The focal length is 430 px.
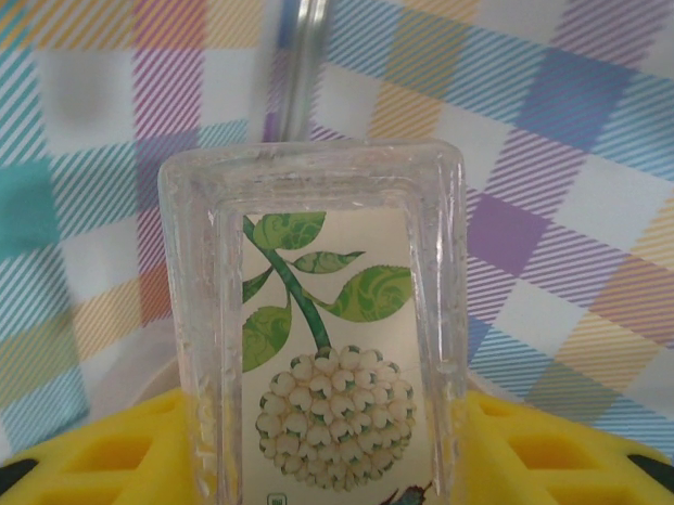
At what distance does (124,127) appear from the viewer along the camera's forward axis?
41.0cm

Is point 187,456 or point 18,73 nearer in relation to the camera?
point 187,456

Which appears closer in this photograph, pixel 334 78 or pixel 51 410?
pixel 51 410

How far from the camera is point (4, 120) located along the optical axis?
0.32 m

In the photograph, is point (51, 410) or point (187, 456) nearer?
point (187, 456)

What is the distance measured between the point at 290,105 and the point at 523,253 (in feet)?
1.24

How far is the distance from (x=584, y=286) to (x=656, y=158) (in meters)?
0.17

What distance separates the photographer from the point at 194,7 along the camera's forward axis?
1.372 ft

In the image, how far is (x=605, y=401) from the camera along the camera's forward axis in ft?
1.86

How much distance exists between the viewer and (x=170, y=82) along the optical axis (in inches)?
17.10

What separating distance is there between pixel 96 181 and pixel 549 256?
524 millimetres

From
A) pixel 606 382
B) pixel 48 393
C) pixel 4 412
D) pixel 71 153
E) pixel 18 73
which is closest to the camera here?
pixel 18 73

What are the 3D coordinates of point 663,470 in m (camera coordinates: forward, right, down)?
(0.060, 0.045, 0.030)

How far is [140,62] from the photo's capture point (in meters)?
0.39

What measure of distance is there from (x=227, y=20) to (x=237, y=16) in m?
0.01

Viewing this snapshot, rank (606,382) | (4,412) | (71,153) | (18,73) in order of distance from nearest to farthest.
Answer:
(18,73) → (71,153) → (4,412) → (606,382)

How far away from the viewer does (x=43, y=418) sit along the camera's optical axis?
48.6cm

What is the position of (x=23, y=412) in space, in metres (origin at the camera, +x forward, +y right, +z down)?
(0.457, -0.346, 0.177)

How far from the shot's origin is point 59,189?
381 millimetres

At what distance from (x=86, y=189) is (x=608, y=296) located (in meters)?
0.59

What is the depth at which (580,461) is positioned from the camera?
71mm

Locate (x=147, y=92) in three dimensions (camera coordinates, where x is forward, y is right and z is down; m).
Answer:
(0.415, -0.188, -0.159)

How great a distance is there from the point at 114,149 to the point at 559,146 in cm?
47.9
